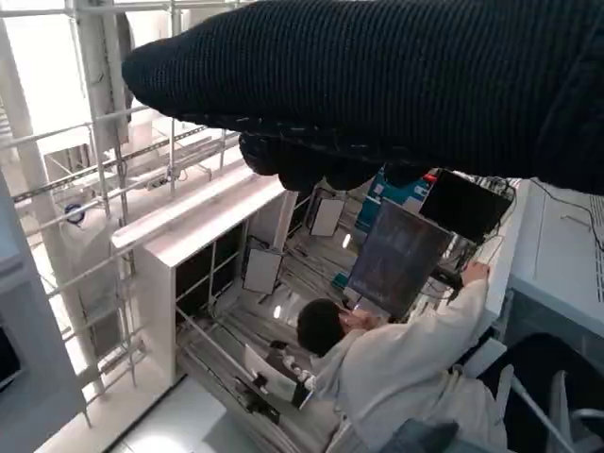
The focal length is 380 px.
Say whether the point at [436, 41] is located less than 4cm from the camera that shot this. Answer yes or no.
no

